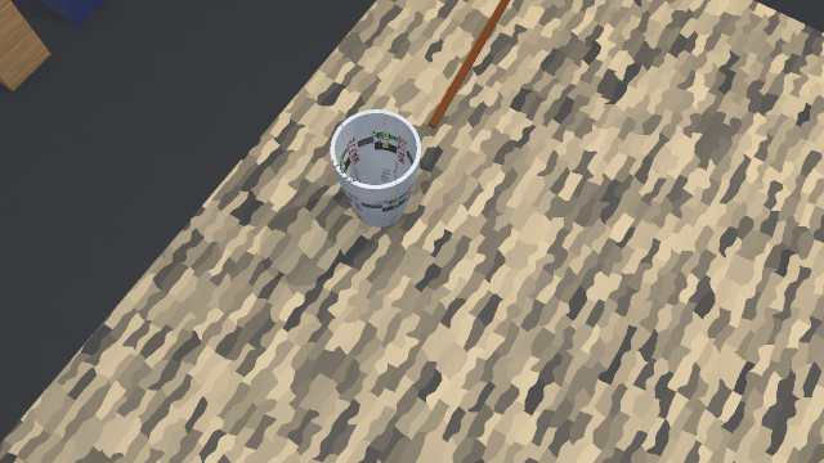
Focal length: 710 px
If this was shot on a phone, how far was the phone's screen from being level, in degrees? about 23°
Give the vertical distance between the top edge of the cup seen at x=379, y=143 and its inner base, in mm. about 119 millimetres
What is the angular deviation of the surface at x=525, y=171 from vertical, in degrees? about 90°
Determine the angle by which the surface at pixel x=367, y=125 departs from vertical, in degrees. about 3°
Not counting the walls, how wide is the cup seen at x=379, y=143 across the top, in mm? about 74 millimetres
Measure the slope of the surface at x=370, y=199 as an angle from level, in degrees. about 86°
